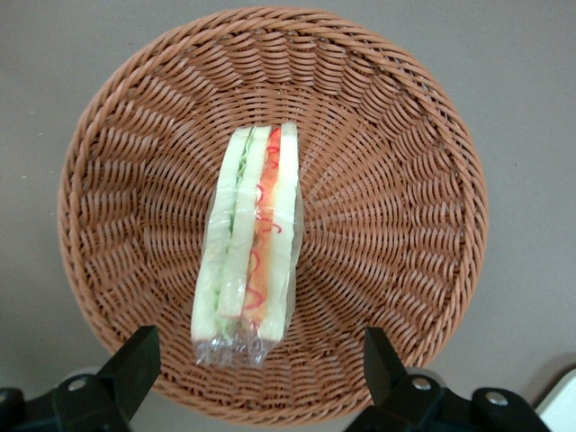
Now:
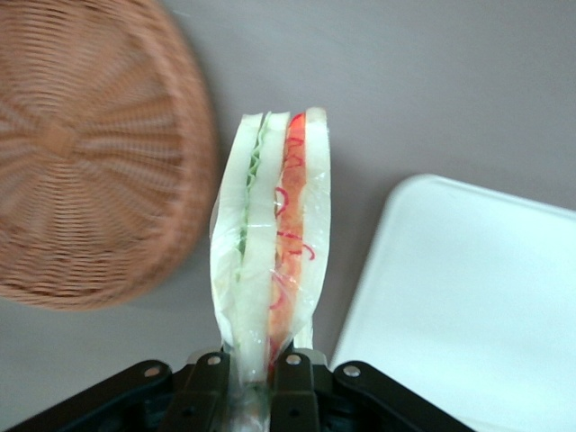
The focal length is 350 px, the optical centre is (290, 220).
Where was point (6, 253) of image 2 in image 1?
[158, 327]
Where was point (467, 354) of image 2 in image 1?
out of view
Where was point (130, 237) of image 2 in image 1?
[301, 345]
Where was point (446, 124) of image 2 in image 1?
out of view
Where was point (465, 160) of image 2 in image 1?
out of view
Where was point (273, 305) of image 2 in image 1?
moved
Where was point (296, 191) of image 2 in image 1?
moved
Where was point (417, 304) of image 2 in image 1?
out of view
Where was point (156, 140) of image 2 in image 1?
[376, 261]
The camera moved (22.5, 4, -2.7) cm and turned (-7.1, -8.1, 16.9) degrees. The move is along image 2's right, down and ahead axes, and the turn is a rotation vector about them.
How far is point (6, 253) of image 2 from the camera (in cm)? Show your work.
In image 1: (158, 327)
Lens distortion: small
Corrected for the turn = (158, 327) rotated by (7.1, 8.1, -16.9) degrees = (242, 303)
Shift in x = 242 − 6 = 236 px
Pixels from centre = 242 − 290 = -48 px
Depth = (focal length × move right − pixels from centre × move ahead) / shift = (350 × 22.5 − (-48) × (-2.7)) / 236 = (7875 − 129.6) / 236 = 7745.4 / 236 = 32.8 cm
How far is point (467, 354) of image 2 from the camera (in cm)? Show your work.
In image 1: out of view, so can't triangulate
Depth by eye ≈ 35.6 cm
